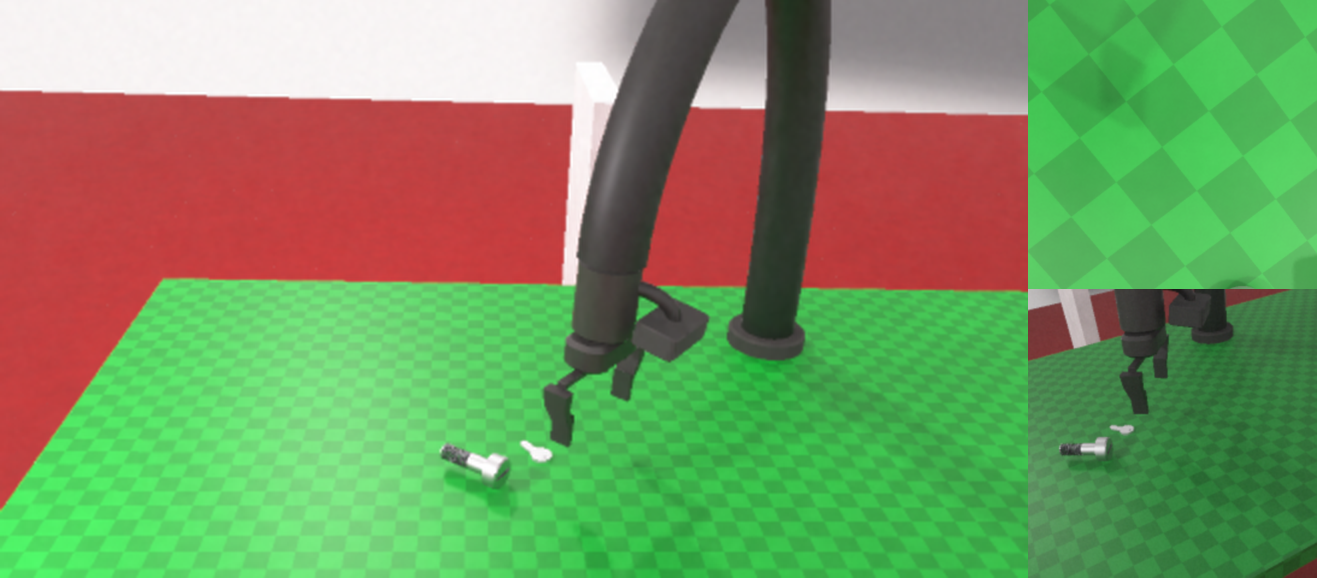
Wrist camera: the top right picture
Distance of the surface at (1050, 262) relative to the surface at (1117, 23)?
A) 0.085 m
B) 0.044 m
A) 0.085 m
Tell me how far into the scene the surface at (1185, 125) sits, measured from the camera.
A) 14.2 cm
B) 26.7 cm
A) 14.2 cm
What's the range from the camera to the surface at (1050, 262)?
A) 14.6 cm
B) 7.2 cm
A) 14.6 cm
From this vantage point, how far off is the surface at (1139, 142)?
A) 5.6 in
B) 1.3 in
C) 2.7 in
A) 5.6 in
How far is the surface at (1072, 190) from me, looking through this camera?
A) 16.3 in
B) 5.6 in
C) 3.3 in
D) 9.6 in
B) 5.6 in
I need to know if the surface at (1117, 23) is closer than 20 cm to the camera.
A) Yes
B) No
A) Yes
